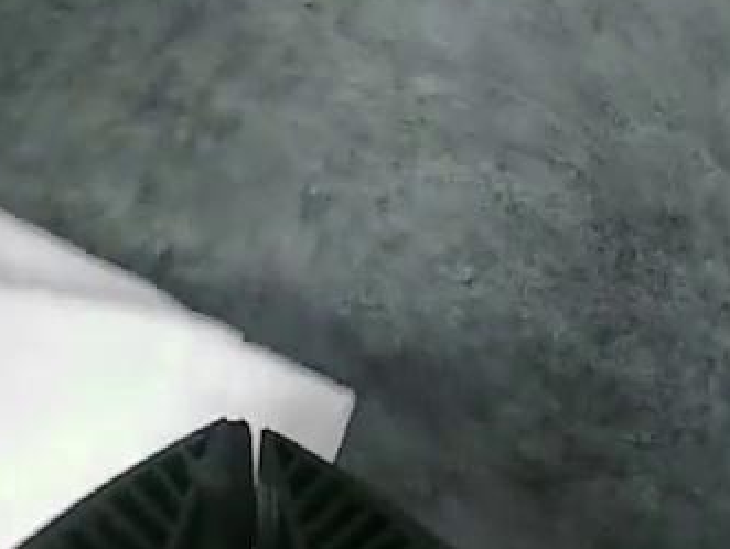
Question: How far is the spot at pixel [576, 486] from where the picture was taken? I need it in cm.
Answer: Approximately 21.2 centimeters.

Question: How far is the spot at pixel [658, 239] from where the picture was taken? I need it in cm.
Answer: Approximately 23.3 centimeters.

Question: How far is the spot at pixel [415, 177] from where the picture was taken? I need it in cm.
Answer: Approximately 22.4 centimeters.

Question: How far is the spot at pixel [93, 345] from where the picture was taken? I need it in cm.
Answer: Approximately 19.6 centimeters.

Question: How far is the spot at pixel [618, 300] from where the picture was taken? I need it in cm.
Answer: Approximately 22.6 centimeters.

